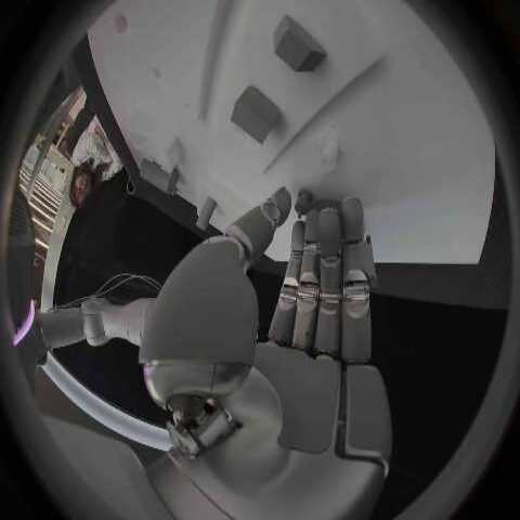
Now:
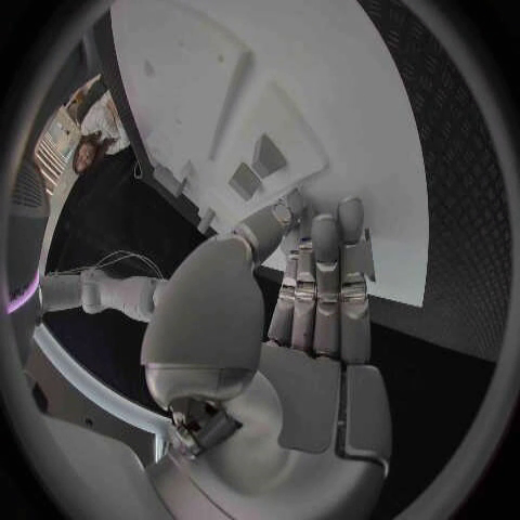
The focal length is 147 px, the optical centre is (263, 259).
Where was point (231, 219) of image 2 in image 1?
[236, 206]
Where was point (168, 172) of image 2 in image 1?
[156, 166]
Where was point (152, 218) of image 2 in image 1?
[151, 235]
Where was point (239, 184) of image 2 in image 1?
[251, 115]
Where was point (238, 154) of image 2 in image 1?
[244, 82]
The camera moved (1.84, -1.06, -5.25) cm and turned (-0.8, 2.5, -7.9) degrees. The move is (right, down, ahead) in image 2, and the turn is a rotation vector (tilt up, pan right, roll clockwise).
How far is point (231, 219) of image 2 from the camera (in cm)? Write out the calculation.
In image 1: (236, 206)
Lens distortion: too large to triangulate
Estimated depth: about 23.8 cm
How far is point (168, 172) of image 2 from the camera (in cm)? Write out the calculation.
In image 1: (156, 166)
Lens distortion: too large to triangulate
Estimated depth: about 20.9 cm
